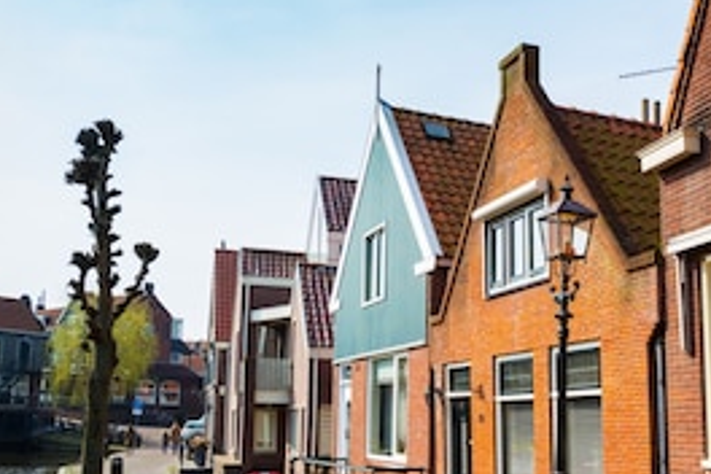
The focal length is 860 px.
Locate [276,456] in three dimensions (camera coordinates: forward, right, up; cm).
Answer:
(2940, -260, -747)

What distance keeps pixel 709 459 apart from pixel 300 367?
18.5 meters

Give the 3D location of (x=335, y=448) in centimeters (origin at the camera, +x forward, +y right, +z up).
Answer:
(2201, -47, -543)

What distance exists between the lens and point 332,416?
23.8 metres

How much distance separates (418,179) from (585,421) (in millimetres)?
8166

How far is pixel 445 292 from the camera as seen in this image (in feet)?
51.7

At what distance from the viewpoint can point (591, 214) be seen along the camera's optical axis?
8.77 metres

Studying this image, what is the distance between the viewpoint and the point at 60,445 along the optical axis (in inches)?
2085

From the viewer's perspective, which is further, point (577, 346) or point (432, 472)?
point (432, 472)

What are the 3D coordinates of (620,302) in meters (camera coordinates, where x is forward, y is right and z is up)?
(10.11, 3.23, -0.80)

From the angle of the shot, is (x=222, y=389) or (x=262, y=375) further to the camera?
(x=222, y=389)

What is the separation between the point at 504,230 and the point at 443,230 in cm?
317

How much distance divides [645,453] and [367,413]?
10.1 meters

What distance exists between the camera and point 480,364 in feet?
45.3

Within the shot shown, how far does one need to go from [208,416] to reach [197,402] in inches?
1448

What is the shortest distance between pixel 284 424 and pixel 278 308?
410cm

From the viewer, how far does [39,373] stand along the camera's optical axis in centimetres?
6452

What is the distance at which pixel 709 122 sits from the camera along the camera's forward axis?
8.87m

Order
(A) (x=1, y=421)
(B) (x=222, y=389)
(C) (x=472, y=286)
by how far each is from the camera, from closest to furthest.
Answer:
(C) (x=472, y=286) < (B) (x=222, y=389) < (A) (x=1, y=421)

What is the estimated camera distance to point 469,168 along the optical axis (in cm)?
1889

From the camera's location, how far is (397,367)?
1792 cm

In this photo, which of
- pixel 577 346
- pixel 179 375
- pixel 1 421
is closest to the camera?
pixel 577 346

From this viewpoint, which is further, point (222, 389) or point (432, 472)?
point (222, 389)
